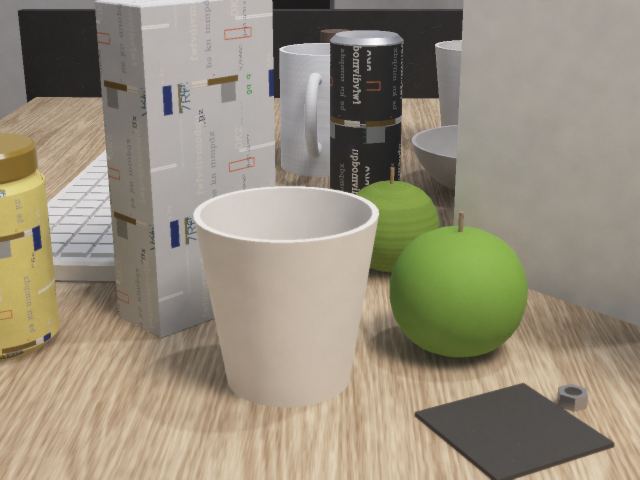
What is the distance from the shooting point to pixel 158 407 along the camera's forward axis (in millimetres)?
456

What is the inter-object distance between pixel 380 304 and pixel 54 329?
0.609 feet

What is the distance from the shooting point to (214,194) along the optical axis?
0.530 m

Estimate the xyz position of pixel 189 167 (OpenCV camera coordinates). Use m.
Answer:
(-0.069, -0.038, 0.513)

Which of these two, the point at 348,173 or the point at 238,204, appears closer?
the point at 238,204

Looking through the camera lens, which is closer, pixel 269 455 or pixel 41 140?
pixel 269 455

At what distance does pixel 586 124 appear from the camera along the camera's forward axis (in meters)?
0.538

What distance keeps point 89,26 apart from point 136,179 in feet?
2.317

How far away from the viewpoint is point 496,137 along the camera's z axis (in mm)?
587

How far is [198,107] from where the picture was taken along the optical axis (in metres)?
0.508

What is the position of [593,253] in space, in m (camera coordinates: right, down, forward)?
(0.156, 0.008, 0.553)

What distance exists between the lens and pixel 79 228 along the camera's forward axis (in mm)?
656

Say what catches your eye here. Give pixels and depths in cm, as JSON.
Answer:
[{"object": "cup", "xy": [287, 288], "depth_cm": 42.5}, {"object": "can", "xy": [365, 108], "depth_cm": 69.0}]

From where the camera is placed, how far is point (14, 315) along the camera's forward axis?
0.492 meters

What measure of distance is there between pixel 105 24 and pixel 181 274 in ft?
0.449

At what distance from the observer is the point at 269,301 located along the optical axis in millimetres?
429

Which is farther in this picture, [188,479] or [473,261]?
[473,261]

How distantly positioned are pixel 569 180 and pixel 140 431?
0.919ft
